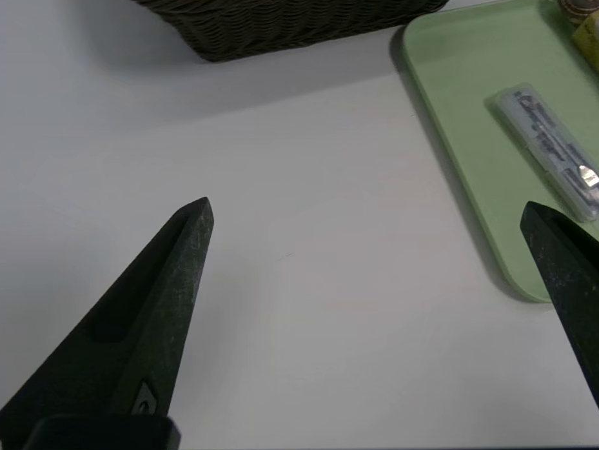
1. From the camera's point of view, is point (x=217, y=148) more than 0.7 metres away?
no
2. From the camera's point of view, is point (x=75, y=379) more than 0.036 metres away?
yes
3. From the camera's point of view, is point (x=430, y=213) more than 0.2 metres away?
yes
4. From the camera's point of view, is the case at (x=559, y=152) more than 0.15 metres away?
yes
5. From the camera's point of view, is point (x=487, y=400) more than 0.4 metres away?
no
6. From the camera's point of view, is point (x=128, y=116) more than 0.7 metres away?
no
7. How far is point (x=128, y=116) to the case at (x=559, y=152)?
They're about 0.343 metres apart.
8. Say whether point (x=559, y=197) is located less than 0.7 metres from the camera that shot this.
yes
